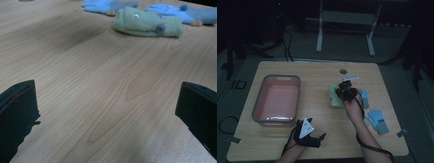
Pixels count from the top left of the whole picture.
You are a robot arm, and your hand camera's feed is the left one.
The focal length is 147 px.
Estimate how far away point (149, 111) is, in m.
0.143
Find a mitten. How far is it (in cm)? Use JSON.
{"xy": [148, 23], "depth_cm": 23.8}
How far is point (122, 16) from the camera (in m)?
0.251
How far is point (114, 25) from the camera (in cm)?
25.4
